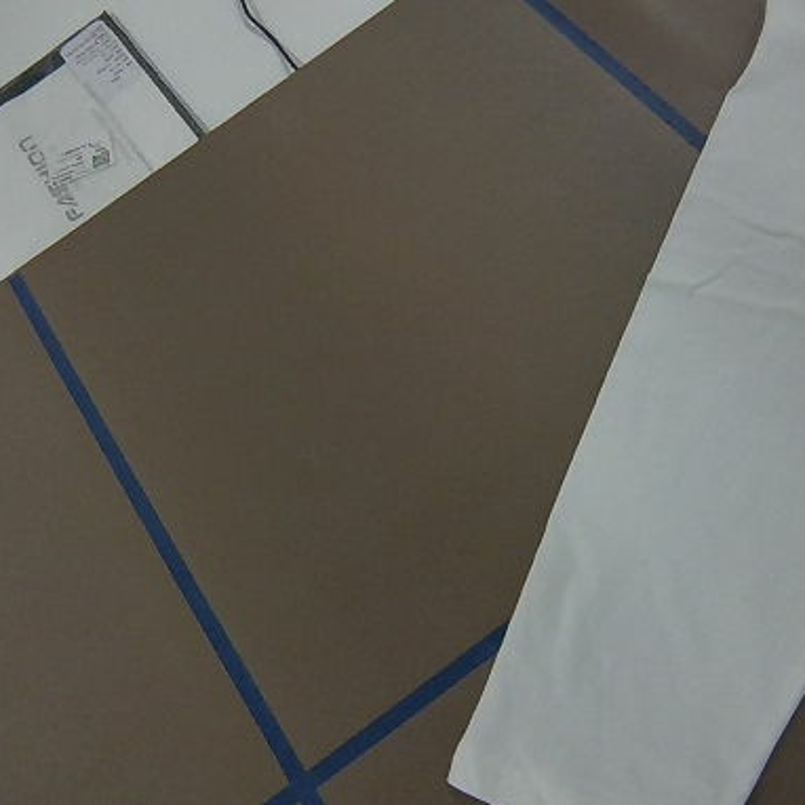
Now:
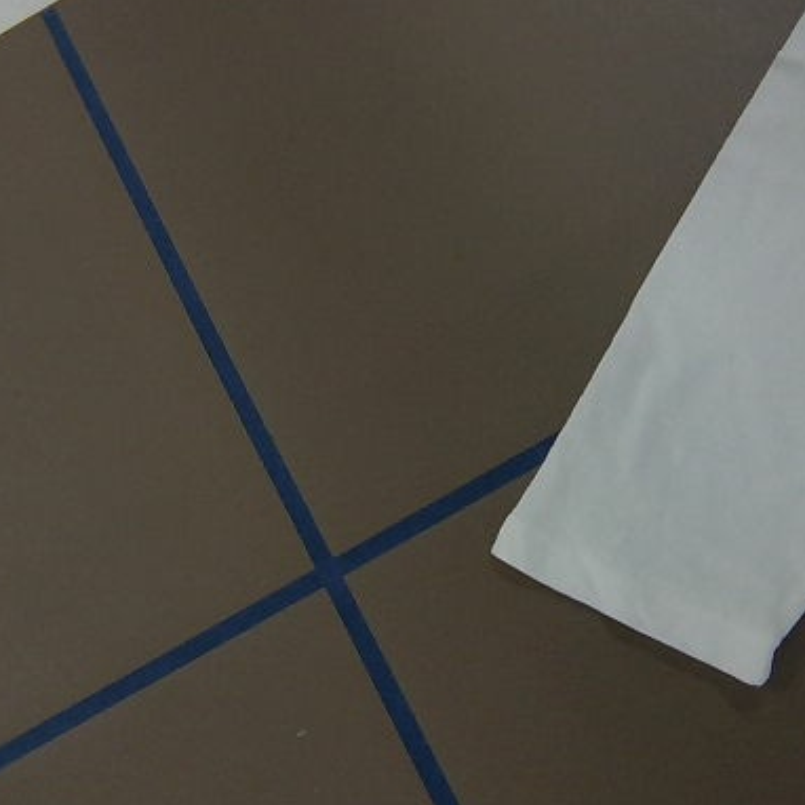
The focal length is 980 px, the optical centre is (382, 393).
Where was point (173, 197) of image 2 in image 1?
[137, 439]
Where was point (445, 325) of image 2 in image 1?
[389, 536]
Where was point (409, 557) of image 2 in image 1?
[377, 763]
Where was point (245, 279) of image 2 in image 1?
[206, 510]
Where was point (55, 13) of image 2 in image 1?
[21, 277]
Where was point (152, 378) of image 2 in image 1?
[129, 612]
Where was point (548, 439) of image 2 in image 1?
[494, 637]
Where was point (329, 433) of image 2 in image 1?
[293, 649]
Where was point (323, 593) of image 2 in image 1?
out of view
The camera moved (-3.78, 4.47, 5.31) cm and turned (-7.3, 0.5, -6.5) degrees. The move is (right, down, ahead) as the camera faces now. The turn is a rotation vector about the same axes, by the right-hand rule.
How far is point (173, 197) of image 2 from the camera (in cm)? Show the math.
In image 1: (137, 439)
Lens distortion: small
With the camera's turn undone = (137, 439) rotated by (7.3, -0.5, 6.5) degrees = (130, 285)
Shift in y = 285 - 197 = 88 px
Pixels from centre = 285 - 393 = -108 px
Depth = (focal length * move down - pixels from centre * move ahead) / shift = (980 * 4.47 - (-108) * 5.31) / 88 = (4380.6 - (-573.48)) / 88 = 4954.08 / 88 = 56.3 cm
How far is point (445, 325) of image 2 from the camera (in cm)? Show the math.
In image 1: (389, 536)
Lens distortion: small
With the camera's turn undone = (389, 536) rotated by (7.3, -0.5, 6.5) degrees = (371, 410)
Shift in y = 410 - 325 = 85 px
Pixels from centre = 410 - 393 = 17 px
Depth = (focal length * move down - pixels from centre * move ahead) / shift = (980 * 4.47 - 17 * 5.31) / 85 = (4380.6 - 90.27) / 85 = 4290.33 / 85 = 50.5 cm
